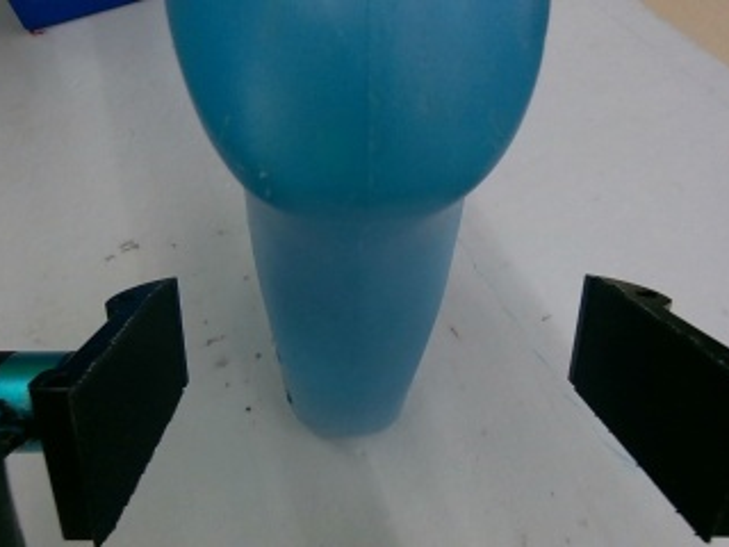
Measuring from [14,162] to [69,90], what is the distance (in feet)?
0.19

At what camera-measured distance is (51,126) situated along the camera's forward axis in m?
0.26

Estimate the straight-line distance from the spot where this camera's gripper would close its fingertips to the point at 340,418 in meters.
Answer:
0.06

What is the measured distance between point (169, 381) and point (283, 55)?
67mm

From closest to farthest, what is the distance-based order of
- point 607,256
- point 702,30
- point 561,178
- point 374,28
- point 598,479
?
1. point 374,28
2. point 598,479
3. point 607,256
4. point 561,178
5. point 702,30

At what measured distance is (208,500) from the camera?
0.17 meters

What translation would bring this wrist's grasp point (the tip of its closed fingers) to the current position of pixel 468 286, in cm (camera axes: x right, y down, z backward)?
(4.4, -0.1, -10.5)

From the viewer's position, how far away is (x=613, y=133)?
26.8cm

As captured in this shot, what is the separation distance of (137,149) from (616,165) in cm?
24.4

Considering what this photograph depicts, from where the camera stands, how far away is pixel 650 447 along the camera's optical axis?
0.08 m

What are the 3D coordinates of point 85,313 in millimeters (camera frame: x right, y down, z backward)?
(-120, 17, -203)

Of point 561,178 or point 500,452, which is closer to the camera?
point 500,452

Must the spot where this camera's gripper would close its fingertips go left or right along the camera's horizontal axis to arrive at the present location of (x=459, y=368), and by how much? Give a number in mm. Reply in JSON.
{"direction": "right", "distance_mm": 37}

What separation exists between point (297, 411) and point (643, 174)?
20.4 cm

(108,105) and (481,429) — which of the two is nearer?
(481,429)

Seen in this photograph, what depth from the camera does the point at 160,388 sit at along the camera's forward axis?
89 mm

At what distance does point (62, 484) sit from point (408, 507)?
0.437 feet

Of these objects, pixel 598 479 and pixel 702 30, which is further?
pixel 702 30

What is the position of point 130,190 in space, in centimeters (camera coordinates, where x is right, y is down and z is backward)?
(-11.6, -4.1, -23.7)

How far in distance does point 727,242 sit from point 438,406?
0.15m

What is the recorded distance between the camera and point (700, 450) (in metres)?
0.07

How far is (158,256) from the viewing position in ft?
0.72

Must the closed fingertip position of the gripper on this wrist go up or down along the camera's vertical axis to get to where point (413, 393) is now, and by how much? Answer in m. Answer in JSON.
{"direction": "down", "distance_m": 0.040}

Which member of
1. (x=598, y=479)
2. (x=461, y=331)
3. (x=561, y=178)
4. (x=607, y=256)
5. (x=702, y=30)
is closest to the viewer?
(x=598, y=479)

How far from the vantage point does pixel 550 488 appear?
17.8 cm

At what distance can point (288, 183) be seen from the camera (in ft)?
0.19

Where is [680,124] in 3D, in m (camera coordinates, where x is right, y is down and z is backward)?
(0.165, -0.079, -0.272)
